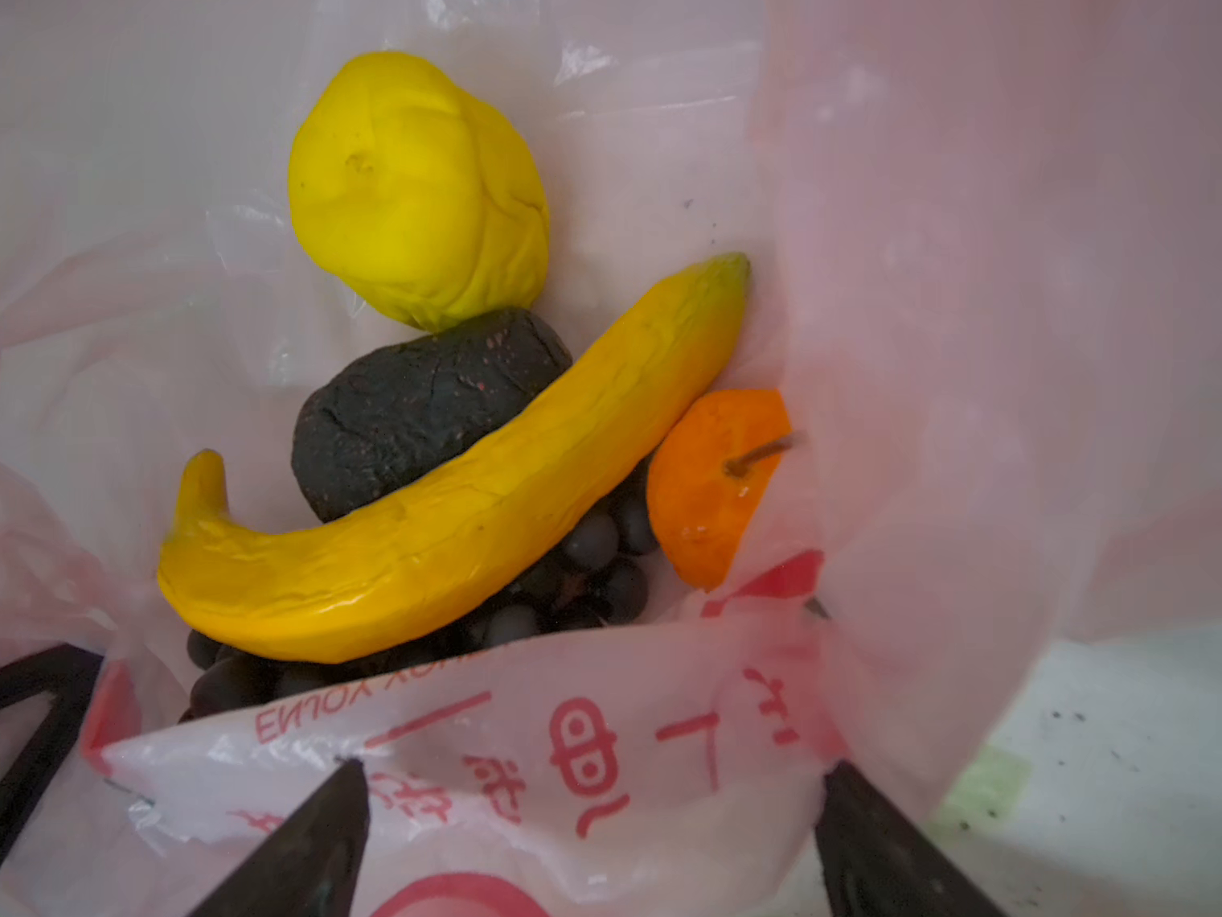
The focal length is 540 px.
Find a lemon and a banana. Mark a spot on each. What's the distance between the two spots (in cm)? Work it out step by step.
Lemon: pixel (416, 186), depth: about 13.0 cm
Banana: pixel (326, 594), depth: about 12.8 cm
Difference in the image plane: about 9.4 cm
Depth difference = 13.0 - 12.8 = 0.2 cm
Total distance = sqrt(difference in the image plane^2 + depth difference^2) = sqrt(9.4^2 + 0.2^2) = 9.4 cm
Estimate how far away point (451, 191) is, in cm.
13.2
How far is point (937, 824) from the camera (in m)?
0.15
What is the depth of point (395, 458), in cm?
14.7
